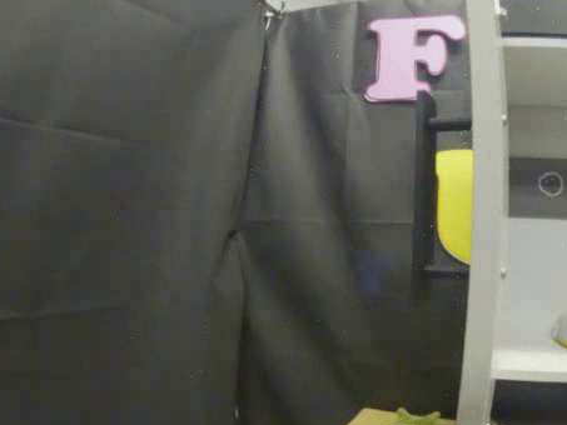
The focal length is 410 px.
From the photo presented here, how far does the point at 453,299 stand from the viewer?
0.944 meters

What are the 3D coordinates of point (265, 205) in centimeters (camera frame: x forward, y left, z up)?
(118.5, 5.3, 2.3)

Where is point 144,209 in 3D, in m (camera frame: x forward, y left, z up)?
(0.943, 0.343, 0.014)

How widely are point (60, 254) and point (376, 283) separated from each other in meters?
0.791

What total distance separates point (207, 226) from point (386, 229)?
0.490 metres

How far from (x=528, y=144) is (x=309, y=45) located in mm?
843

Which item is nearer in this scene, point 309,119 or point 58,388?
point 58,388

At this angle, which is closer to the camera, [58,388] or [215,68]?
[58,388]

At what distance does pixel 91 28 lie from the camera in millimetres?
791

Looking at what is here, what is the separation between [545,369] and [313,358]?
0.774m

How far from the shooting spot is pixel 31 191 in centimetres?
71.3

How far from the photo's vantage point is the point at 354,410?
40.19 inches

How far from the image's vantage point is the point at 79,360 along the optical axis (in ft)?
2.498

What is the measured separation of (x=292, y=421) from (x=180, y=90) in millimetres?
1148

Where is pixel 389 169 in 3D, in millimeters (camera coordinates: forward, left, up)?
(1064, -288, 138)

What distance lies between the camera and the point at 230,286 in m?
1.148

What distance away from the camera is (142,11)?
0.900 m

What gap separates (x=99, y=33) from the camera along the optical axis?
811mm

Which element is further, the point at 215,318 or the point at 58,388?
the point at 215,318

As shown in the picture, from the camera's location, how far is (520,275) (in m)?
0.641

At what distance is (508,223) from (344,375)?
68.8 centimetres
